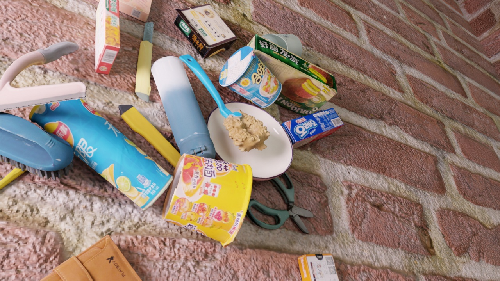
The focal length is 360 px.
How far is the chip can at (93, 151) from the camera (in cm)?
53.9
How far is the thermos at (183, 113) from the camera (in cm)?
66.7
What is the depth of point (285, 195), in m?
0.722
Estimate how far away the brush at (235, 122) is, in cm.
70.1
